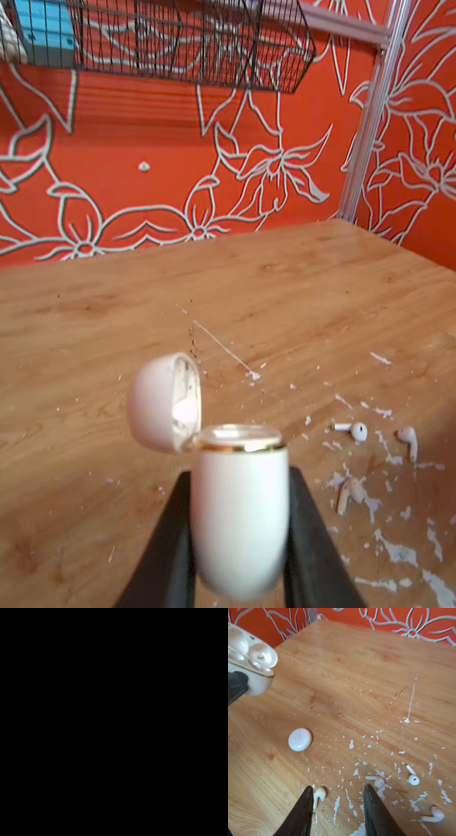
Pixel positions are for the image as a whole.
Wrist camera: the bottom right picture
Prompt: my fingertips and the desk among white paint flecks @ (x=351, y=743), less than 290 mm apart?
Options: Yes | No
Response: Yes

